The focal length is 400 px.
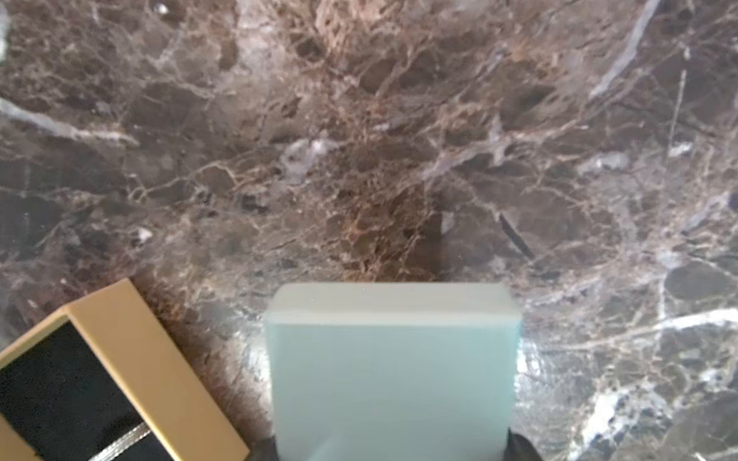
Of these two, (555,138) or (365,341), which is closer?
(365,341)

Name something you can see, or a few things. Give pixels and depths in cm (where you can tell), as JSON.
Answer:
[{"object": "mint-green lid", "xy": [390, 359]}, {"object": "box", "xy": [162, 359], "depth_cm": 12.7}]

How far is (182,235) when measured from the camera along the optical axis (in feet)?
0.425

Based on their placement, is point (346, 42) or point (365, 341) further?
point (346, 42)

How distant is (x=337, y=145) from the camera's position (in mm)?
122

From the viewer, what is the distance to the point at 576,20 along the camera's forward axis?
4.39 inches

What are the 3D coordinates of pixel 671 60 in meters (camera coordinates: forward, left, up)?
(0.112, -0.086, 0.045)

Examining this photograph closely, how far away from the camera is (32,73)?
0.123m

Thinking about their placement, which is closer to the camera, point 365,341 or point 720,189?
point 365,341

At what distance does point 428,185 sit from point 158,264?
0.088 meters

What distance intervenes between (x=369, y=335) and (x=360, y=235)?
49mm

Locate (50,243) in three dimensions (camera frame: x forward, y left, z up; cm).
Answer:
(13.2, 10.1, -0.4)

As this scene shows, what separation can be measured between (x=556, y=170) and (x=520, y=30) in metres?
0.039

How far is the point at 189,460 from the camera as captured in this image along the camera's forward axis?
118 mm

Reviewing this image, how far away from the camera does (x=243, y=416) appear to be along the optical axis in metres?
0.140

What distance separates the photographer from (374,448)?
0.086 metres

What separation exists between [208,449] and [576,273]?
0.124m

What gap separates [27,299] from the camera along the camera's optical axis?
0.137 metres
